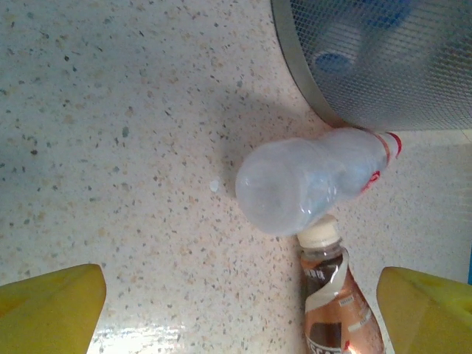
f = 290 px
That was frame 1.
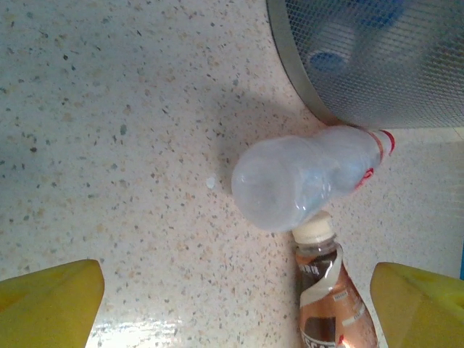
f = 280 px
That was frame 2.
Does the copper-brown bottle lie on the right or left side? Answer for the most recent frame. Right
